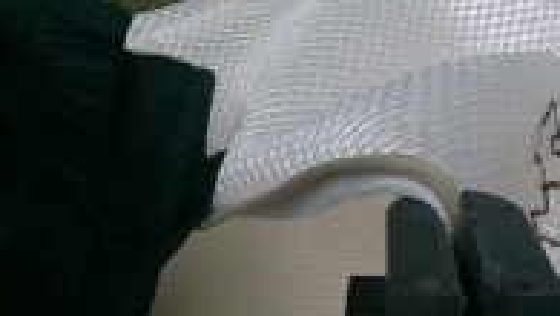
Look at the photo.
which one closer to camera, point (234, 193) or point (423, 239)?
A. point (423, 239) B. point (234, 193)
A
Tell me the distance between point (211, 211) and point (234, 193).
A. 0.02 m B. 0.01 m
B
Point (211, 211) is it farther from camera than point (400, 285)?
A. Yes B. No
A
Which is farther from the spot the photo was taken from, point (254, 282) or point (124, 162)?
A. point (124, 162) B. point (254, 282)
B
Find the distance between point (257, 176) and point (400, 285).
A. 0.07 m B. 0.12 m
A
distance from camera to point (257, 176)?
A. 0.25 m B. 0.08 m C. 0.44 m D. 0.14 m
D
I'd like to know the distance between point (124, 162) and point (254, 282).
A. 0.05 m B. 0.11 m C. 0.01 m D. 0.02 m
B
